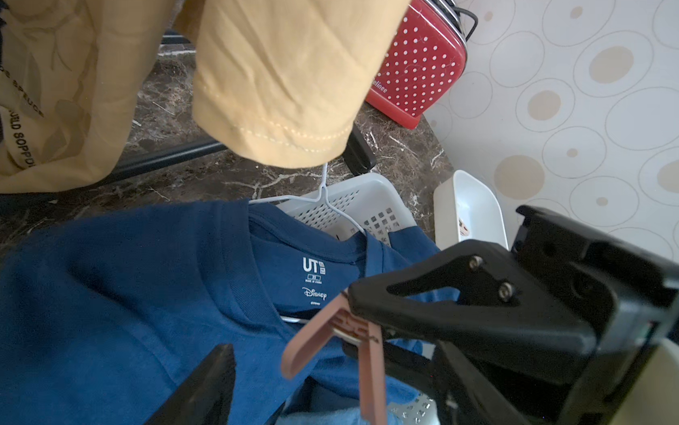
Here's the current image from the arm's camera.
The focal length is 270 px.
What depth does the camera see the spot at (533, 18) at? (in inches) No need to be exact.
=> 22 inches
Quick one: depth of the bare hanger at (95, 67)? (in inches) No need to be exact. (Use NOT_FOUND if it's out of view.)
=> NOT_FOUND
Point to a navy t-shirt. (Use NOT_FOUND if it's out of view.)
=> (115, 298)
